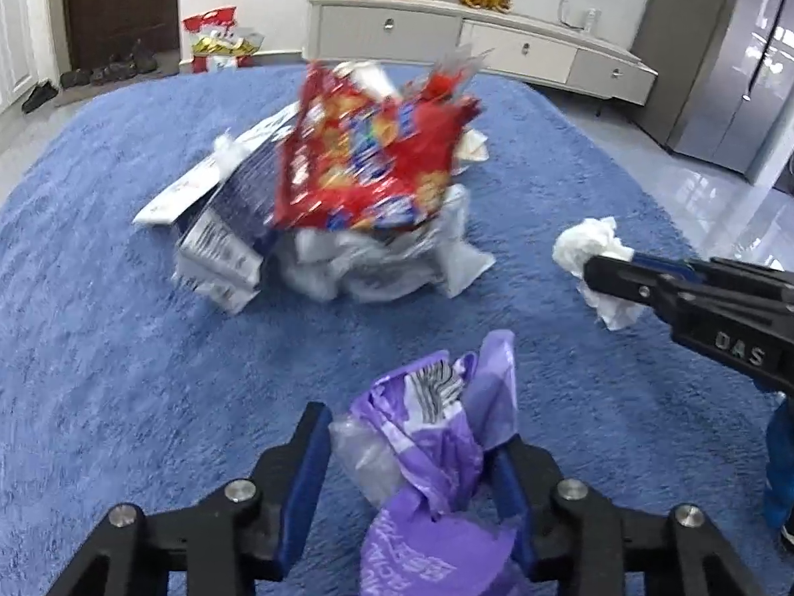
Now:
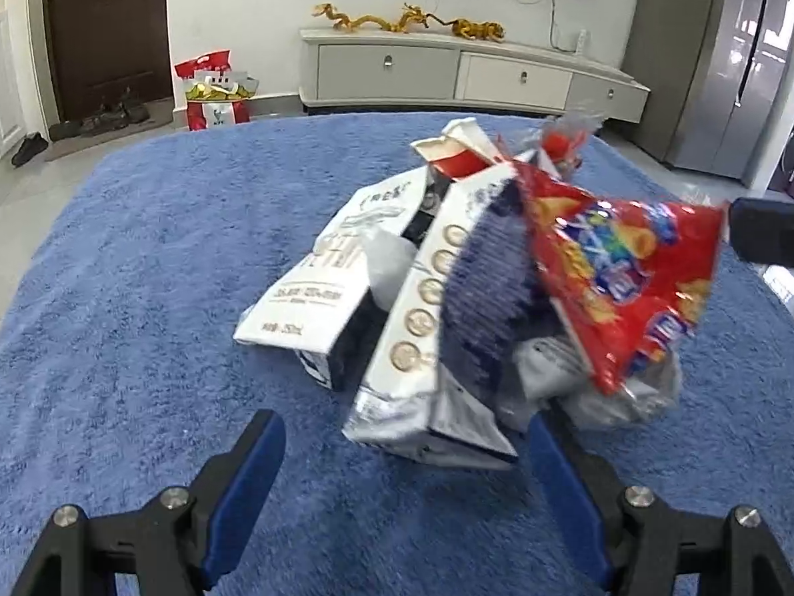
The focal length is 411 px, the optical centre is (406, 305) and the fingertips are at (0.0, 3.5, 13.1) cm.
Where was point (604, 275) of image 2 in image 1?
[361, 158]
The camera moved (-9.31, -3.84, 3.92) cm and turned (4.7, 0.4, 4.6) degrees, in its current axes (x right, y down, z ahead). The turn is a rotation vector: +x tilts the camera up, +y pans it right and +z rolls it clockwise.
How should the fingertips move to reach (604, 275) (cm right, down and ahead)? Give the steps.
In image 1: (361, 158)
Lens distortion: too large to triangulate
Depth by eye ≈ 12.3 cm
Right of the camera ≈ 6.5 cm
Down from the camera ≈ -1.0 cm
Offset = (right, down, depth) - fingertips = (6.5, -1.0, 12.3) - (0.0, 3.5, 13.1) = (6.5, -4.5, -0.8) cm
Between the fingers? no
